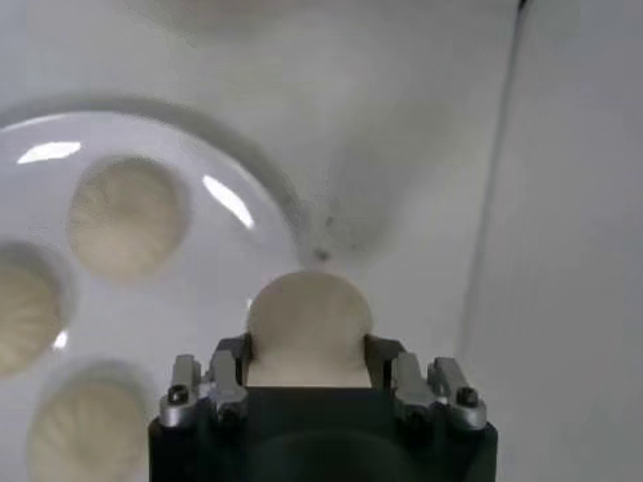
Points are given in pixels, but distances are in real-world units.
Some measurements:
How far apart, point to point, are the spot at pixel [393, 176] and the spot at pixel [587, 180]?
17.1 centimetres.
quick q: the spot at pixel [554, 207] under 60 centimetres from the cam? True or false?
True.
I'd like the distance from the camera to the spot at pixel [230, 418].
14.3 centimetres.
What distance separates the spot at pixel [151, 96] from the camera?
37.2 centimetres.
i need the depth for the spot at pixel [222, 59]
39.5 centimetres.
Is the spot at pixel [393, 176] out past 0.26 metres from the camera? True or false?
True.
